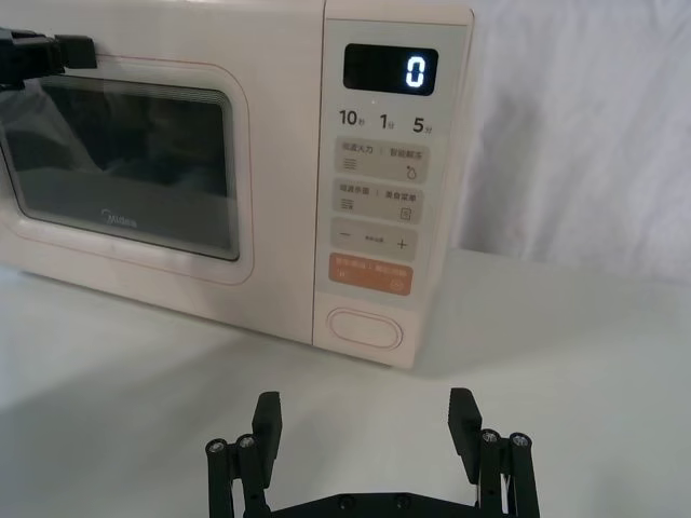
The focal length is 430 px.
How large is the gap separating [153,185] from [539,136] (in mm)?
470

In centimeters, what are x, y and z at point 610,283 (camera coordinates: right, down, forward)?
(31.2, 2.5, 49.5)

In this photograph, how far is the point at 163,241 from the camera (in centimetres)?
34.6

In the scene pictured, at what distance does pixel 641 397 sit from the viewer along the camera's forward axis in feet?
1.081

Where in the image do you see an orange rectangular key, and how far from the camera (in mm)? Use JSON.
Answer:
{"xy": [373, 275], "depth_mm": 292}

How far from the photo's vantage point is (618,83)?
0.505 meters

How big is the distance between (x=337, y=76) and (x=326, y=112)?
0.85 inches

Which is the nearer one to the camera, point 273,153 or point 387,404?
point 273,153

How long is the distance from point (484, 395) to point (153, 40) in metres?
0.335

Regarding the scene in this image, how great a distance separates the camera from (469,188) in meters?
0.605

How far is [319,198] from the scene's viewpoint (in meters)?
0.280

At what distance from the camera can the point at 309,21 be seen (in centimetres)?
23.6

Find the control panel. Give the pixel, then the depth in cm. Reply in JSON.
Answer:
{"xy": [366, 329], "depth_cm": 31.4}

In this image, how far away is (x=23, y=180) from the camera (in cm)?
36.3

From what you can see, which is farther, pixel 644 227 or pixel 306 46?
pixel 644 227

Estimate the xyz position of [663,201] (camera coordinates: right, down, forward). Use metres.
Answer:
(0.410, -0.078, 0.542)

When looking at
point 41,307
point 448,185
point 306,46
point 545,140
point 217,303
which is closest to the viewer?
point 306,46

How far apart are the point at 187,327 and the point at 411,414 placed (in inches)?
7.97

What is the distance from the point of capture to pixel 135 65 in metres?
0.278
